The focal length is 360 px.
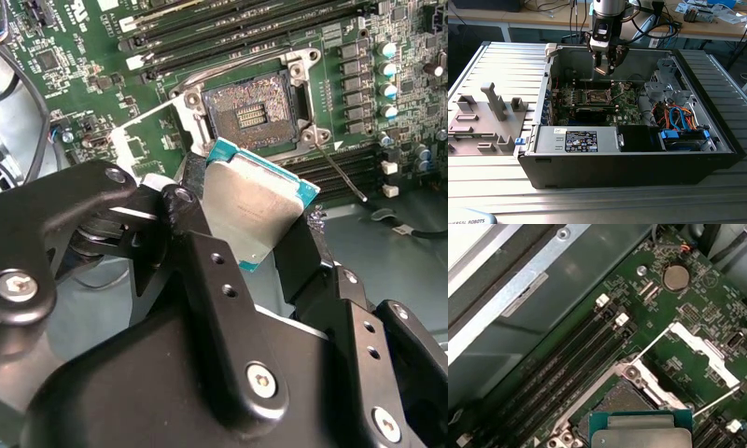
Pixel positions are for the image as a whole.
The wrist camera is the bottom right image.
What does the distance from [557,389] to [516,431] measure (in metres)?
0.047

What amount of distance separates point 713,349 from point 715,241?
0.093m

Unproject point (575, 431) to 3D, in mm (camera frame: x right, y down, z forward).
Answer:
(-17, 73, 281)

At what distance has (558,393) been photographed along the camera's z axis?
28.6 centimetres

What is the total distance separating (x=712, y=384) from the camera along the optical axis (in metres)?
0.278

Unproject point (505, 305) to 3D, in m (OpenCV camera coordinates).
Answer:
(-0.035, -0.012, 0.143)

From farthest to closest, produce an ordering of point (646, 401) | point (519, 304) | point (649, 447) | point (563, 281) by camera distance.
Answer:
point (646, 401) > point (563, 281) > point (519, 304) > point (649, 447)

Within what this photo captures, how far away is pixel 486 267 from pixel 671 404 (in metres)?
0.181

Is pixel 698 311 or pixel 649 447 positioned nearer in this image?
pixel 649 447

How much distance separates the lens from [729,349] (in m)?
0.278

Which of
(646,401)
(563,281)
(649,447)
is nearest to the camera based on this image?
(649,447)

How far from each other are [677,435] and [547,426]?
0.161 metres

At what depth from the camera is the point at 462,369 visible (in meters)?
0.217

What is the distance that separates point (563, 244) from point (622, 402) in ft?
0.552

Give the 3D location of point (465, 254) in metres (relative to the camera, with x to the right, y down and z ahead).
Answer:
(-0.114, -0.071, 0.320)

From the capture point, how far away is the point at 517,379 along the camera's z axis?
0.953 ft

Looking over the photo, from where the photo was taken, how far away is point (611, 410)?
28.1 centimetres

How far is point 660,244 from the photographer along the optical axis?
28.5 cm

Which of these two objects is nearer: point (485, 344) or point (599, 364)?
point (485, 344)

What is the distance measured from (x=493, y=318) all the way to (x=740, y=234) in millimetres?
236

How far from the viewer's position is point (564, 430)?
0.932ft

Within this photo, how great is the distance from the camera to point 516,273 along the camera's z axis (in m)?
0.141

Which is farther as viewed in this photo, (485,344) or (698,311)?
(698,311)
